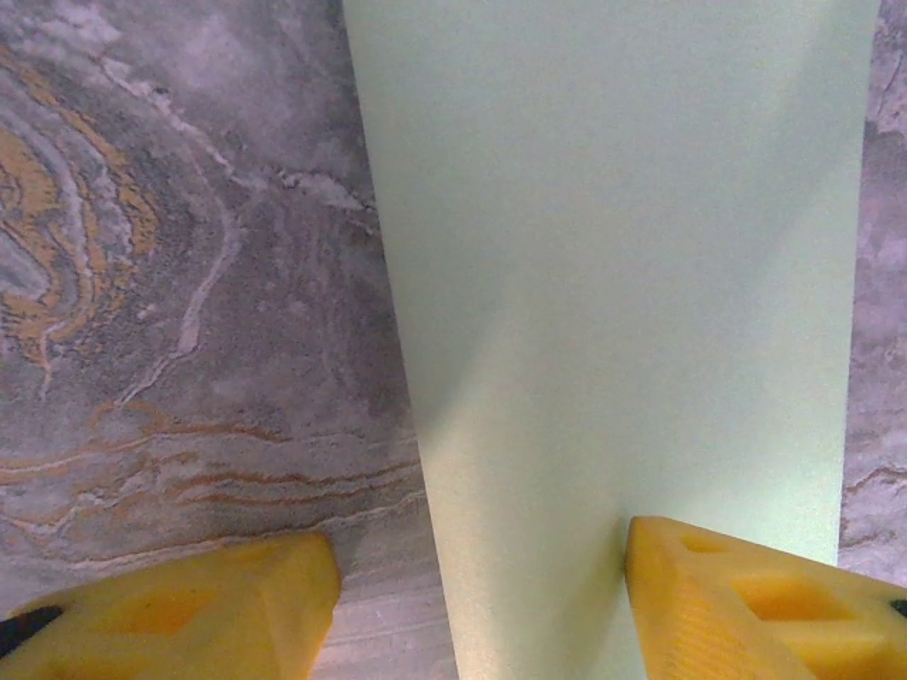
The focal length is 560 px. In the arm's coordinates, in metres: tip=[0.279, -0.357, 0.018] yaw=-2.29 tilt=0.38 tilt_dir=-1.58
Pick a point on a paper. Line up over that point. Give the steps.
Paper: at (608, 285)
Spot straight below the gripper: (464, 542)
Gap right in the image ≈ 0.024 m
Gap up in the image ≈ 0.044 m
Image right, in the arm's axes = (cos(yaw), sin(yaw)) = (cos(-2.29), sin(-2.29)) = (-0.659, -0.752)
Image up, in the arm's axes = (-sin(yaw), cos(yaw)) = (0.752, -0.659)
Move = gap right * image right + gap up * image up = 0.024 * (-0.659, -0.752) + 0.044 * (0.752, -0.659) = (0.017, -0.047) m
Goal = tip + move = (0.279, -0.357) + (0.017, -0.047) = (0.296, -0.404) m
Distance to move = sqrt(0.017^2 + (-0.047)^2) = 0.050 m
Lined up already (within 0.02 m)? 0.050 >= 0.02, so no
